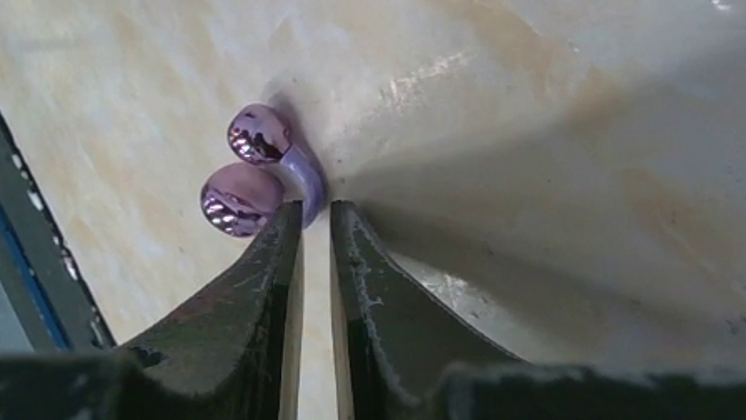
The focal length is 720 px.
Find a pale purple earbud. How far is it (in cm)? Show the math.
Position in the image: (242, 192)
Endpoints: (218, 227), (260, 169)
Size in pixels = sqrt((260 - 218)**2 + (227 - 169)**2) = 72 px
Actual size ~ 1.6 cm
Depth = focal length * actual size / size in pixels = 720 * 1.6 / 72 = 16.0 cm
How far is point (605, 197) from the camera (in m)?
0.104
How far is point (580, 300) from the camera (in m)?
0.114
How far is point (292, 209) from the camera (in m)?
0.135
